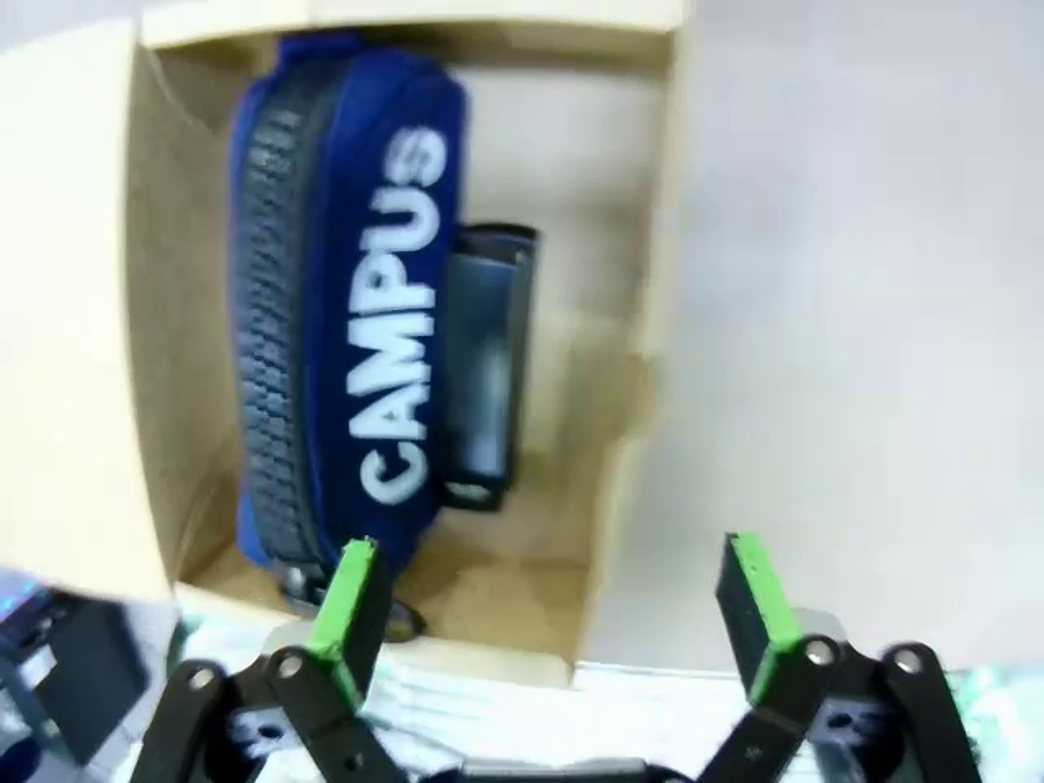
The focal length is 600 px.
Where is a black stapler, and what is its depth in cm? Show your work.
Location: (483, 359)
Edges: (444, 362), (525, 370)
Span in pixels = √((525 - 444)² + (370 - 362)²) = 81 px
Actual span ≈ 3.1 cm
Depth = focal length × actual span / span in pixels = 600 × 3.1 / 81 = 23.0 cm
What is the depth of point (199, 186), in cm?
21.0
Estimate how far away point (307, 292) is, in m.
0.16
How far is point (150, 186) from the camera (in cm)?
18.1
